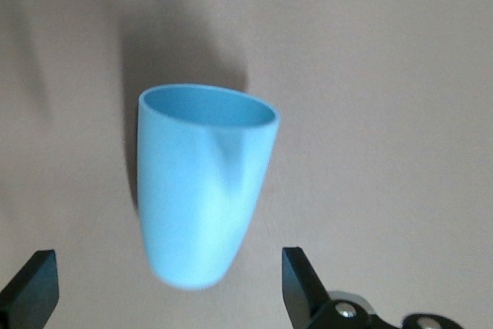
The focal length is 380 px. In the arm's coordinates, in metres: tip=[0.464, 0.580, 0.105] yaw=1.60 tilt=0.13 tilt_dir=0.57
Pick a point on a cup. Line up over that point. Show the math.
Cup: pixel (198, 193)
Going straight down, the gripper lands at: (169, 215)
Error right in the image: about 0.014 m
Error up in the image: about 0.015 m
Image right, in the arm's axes = (cos(yaw), sin(yaw)) = (cos(1.60), sin(1.60)) = (-0.029, 1.000)
Image up, in the arm's axes = (-sin(yaw), cos(yaw)) = (-1.000, -0.029)
Move = error right * image right + error up * image up = 0.014 * (-0.029, 1.000) + 0.015 * (-1.000, -0.029) = (-0.015, 0.014) m
Goal = tip + move = (0.464, 0.580) + (-0.015, 0.014) = (0.449, 0.594) m
Length of the move = sqrt((-0.015)^2 + 0.014^2) = 0.021 m
Already lined up (within 0.02 m)? 0.021 >= 0.02, so no
